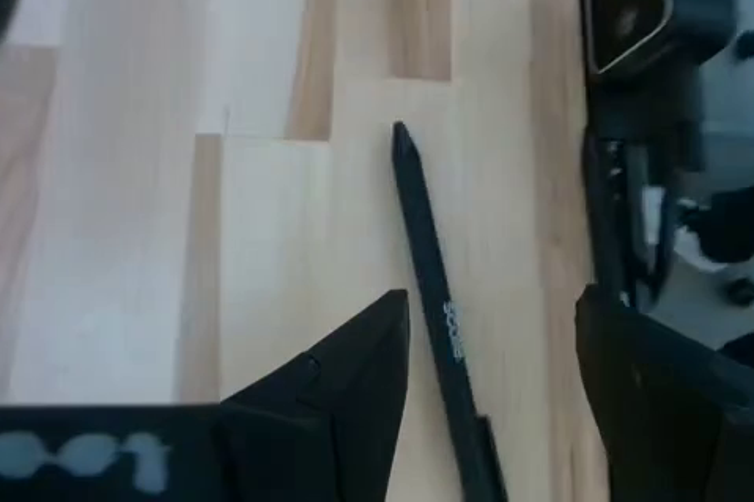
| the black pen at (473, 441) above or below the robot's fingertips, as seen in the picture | Below |
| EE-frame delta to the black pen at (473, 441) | Left by 3 millimetres / down by 68 millimetres / forward by 35 millimetres |
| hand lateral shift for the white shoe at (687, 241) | Right by 80 millimetres |
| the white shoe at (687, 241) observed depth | 193 millimetres |
